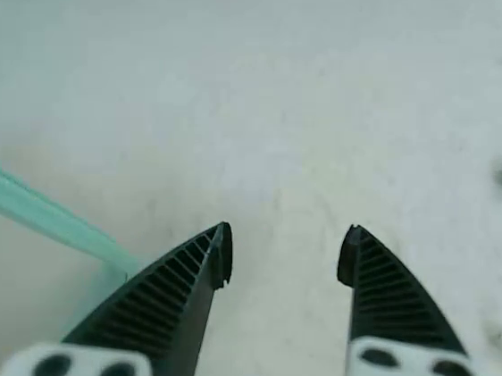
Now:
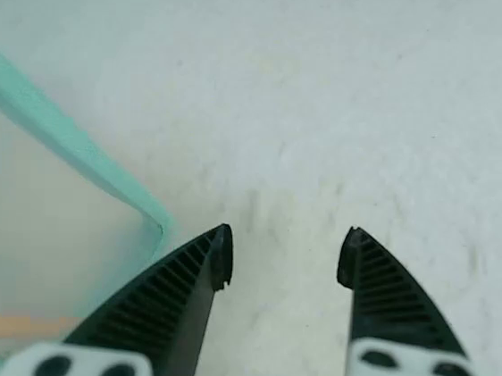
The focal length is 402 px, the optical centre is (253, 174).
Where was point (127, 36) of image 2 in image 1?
[68, 76]
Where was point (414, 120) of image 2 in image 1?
[338, 131]
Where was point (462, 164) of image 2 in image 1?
[383, 168]
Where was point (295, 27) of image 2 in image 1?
[226, 54]
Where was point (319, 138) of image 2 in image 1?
[256, 157]
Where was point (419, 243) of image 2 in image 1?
hidden
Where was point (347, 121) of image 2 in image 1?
[280, 139]
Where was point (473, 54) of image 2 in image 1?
[386, 65]
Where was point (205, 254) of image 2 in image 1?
on the gripper
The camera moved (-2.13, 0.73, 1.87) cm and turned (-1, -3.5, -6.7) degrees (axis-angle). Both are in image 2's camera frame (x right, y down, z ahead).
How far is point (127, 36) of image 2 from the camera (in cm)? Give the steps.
Same point in image 1: (68, 76)
Lens distortion: small
With the camera's turn undone = (68, 76) rotated by (1, 3.5, 6.7) degrees = (109, 52)
Parallax in x = 109 - 127 = -18 px
Pixels from centre = 109 - 253 = -144 px
Depth = (focal length * move right - pixels from centre * move ahead) / parallax = (402 * (-2.13) - (-144) * 1.87) / (-18) = (-856.26 - (-269.28)) / (-18) = -586.98 / (-18) = 32.6 cm
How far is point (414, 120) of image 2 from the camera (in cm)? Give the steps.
Same point in image 1: (338, 131)
Lens distortion: small
With the camera's turn undone = (338, 131) rotated by (1, 3.5, 6.7) degrees = (369, 135)
Parallax in x = 369 - 414 = -45 px
Pixels from centre = 369 - 253 = 116 px
Depth = (focal length * move right - pixels from centre * move ahead) / parallax = (402 * (-2.13) - 116 * 1.87) / (-45) = (-856.26 - 216.92) / (-45) = -1073.18 / (-45) = 23.8 cm
